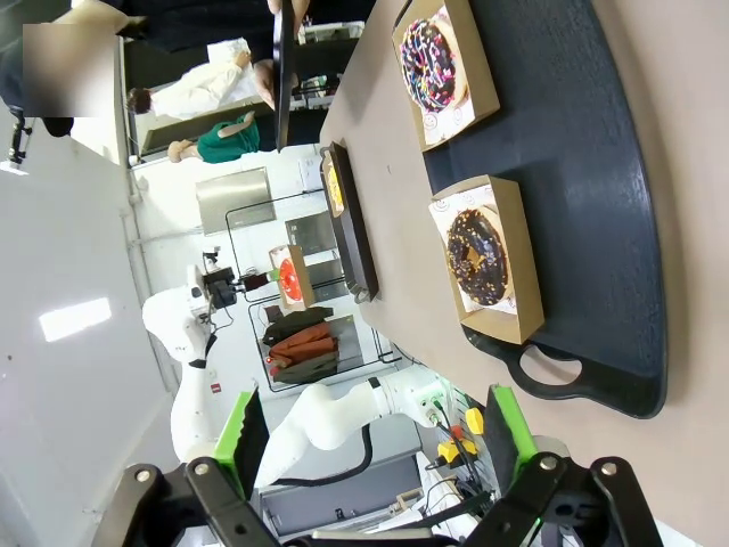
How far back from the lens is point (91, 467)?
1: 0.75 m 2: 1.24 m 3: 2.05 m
3: 2.05 m
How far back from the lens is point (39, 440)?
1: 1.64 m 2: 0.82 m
1: 1.64 m
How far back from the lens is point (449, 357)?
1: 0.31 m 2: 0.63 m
2: 0.63 m
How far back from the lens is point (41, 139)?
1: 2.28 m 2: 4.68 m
1: 2.28 m
